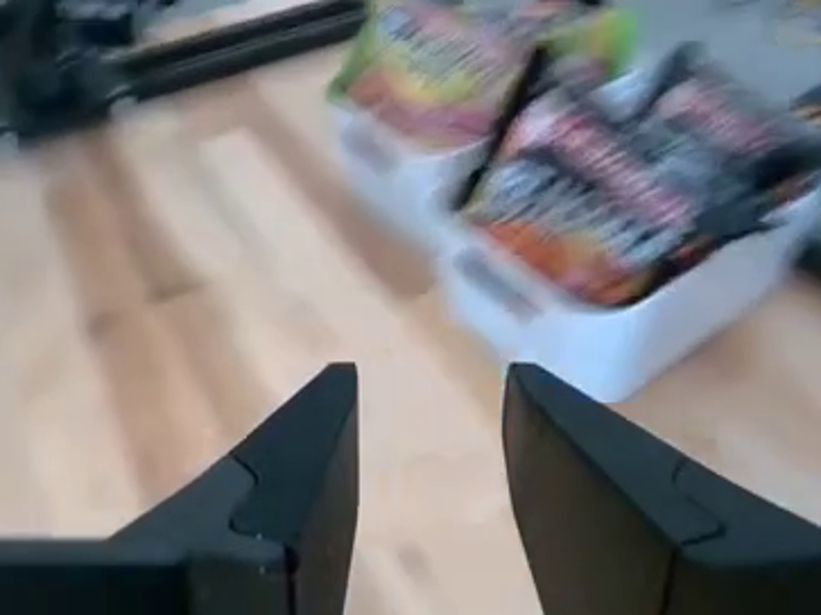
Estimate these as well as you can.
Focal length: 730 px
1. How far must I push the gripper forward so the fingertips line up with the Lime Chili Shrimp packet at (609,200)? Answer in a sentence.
The Lime Chili Shrimp packet at (609,200) is 25.7 cm ahead.
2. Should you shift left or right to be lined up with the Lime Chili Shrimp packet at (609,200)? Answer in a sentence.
For the Lime Chili Shrimp packet at (609,200), it's right.
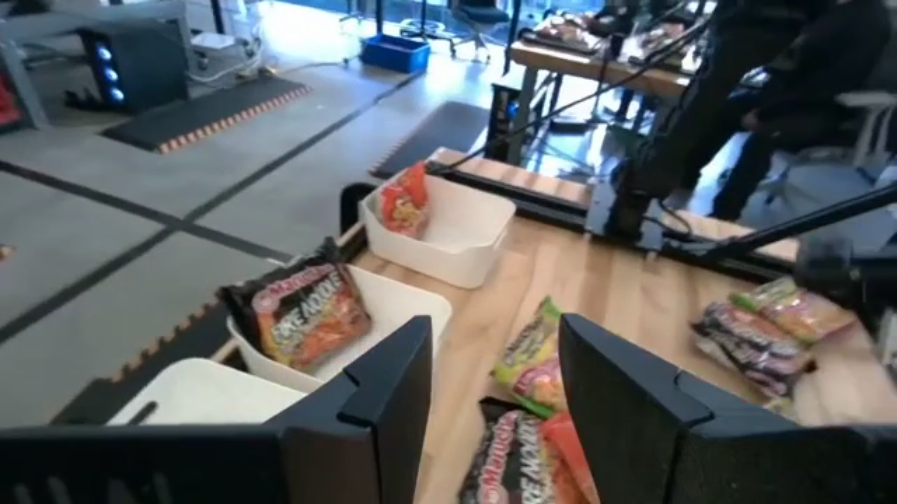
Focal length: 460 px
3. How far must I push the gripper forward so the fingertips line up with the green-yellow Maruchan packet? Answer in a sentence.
The green-yellow Maruchan packet is 32.9 cm ahead.
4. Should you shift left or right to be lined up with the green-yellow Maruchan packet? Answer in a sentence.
For the green-yellow Maruchan packet, it's right.
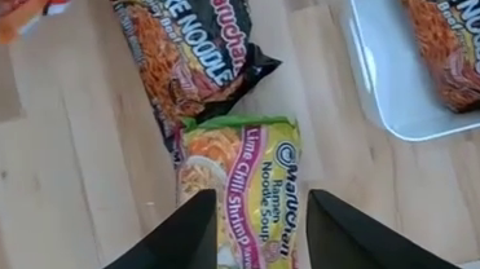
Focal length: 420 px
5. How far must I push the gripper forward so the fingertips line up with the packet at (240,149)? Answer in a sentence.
The packet at (240,149) is 22.8 cm ahead.
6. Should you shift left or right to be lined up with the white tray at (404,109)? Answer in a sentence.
For the white tray at (404,109), it's right.
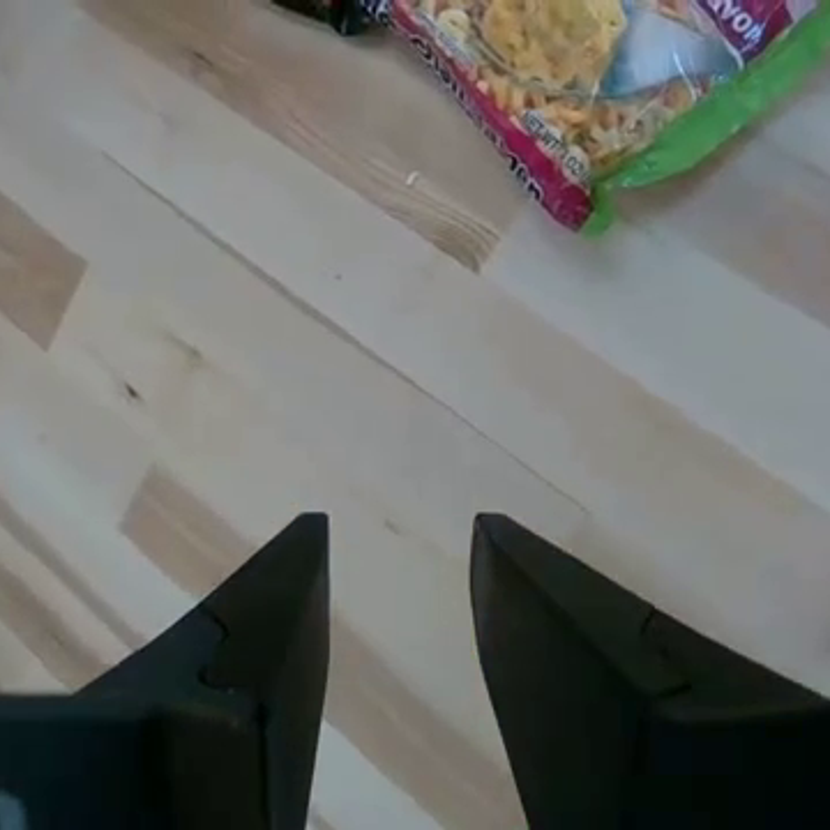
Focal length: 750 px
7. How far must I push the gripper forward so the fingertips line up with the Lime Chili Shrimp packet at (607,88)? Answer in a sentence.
The Lime Chili Shrimp packet at (607,88) is 12.3 cm ahead.
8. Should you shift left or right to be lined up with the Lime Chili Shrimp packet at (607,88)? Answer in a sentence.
For the Lime Chili Shrimp packet at (607,88), it's right.
